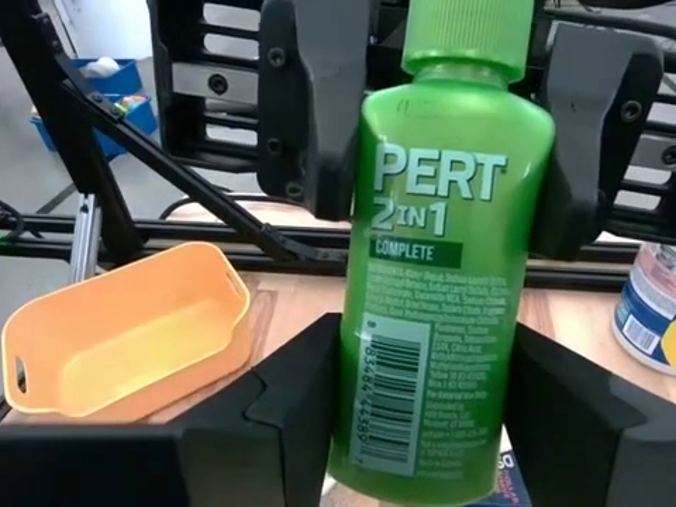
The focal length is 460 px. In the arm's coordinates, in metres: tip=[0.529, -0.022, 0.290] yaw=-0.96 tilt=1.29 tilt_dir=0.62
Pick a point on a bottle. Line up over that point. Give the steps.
Bottle: pixel (455, 135)
Spot straight below the gripper: (418, 333)
Offset right in the picture ~ 0.005 m
Offset up in the picture ~ -0.002 m
Picture right, in the arm's axes = (cos(yaw), sin(yaw)) = (cos(-0.96), sin(-0.96)) = (0.574, -0.819)
Picture up, in the arm's axes = (-sin(yaw), cos(yaw)) = (0.819, 0.574)
Move = offset right * picture right + offset up * picture up = 0.005 * (0.574, -0.819) + (-0.002) * (0.819, 0.574) = (0.001, -0.005) m
Target = tip + move = (0.529, -0.022) + (0.001, -0.005) = (0.530, -0.027) m
Length of the move = sqrt(0.001**2 + (-0.005)**2) = 0.005 m
Lined up before the move (within 0.02 m)? 0.005 < 0.02, so yes
